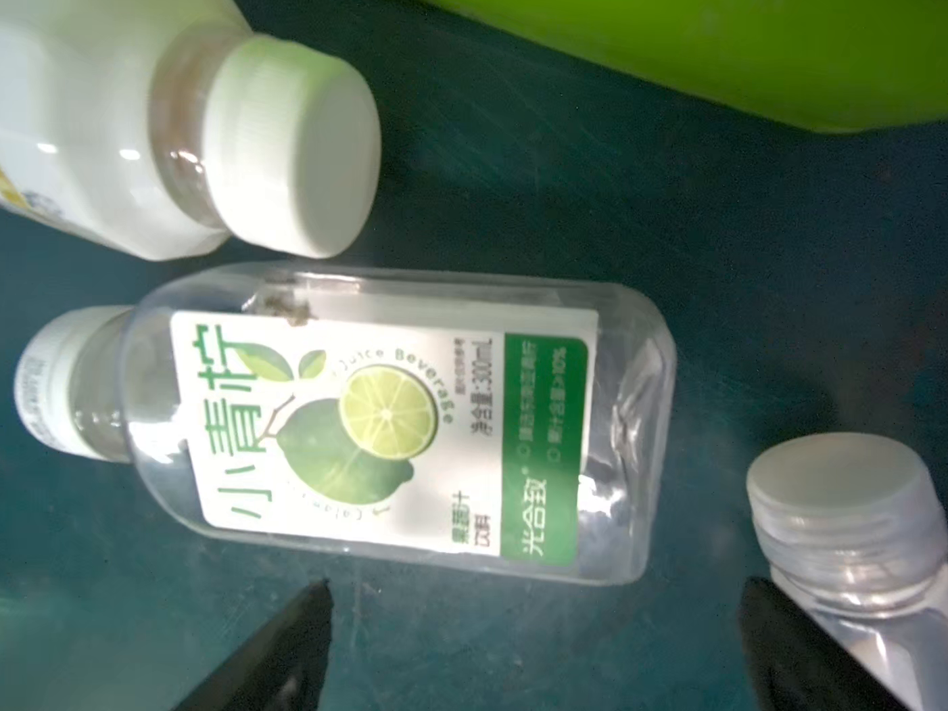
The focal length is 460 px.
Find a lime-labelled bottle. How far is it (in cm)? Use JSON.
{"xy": [417, 427], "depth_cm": 10.9}
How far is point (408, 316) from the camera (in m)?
0.104
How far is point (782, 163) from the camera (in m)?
0.117
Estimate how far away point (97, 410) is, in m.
0.118
